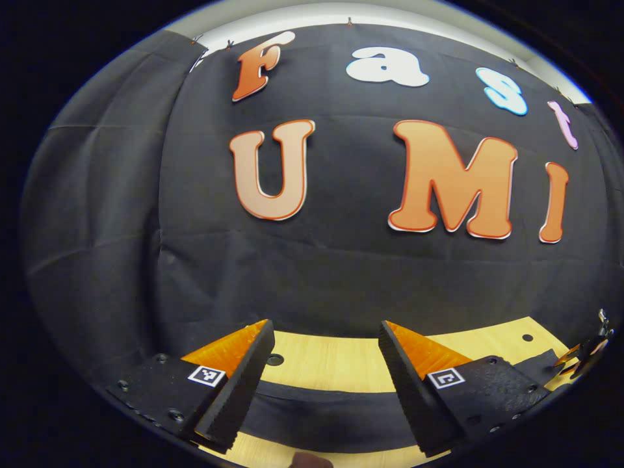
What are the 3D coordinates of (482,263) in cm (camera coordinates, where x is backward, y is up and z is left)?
(-45.4, -9.7, -49.8)

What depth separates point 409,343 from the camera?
102 mm

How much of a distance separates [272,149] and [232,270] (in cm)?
45.6

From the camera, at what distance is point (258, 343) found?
112mm

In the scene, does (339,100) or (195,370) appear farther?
(339,100)

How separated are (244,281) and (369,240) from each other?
16.85 inches

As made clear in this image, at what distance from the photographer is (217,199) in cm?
62.4

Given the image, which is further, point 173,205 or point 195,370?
point 173,205

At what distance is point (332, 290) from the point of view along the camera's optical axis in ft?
1.856

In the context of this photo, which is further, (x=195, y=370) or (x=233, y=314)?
(x=233, y=314)

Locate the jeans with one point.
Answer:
[323, 409]

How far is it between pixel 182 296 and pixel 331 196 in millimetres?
673

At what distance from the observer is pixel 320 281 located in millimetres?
568

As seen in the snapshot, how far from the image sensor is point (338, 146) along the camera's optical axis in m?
0.498

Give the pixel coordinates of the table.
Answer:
[329, 361]

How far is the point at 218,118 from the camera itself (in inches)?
22.50

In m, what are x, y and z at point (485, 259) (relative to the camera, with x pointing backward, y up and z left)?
(-0.449, -0.081, -0.504)

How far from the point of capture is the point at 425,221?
47.4 centimetres

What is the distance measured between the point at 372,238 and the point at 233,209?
0.434m
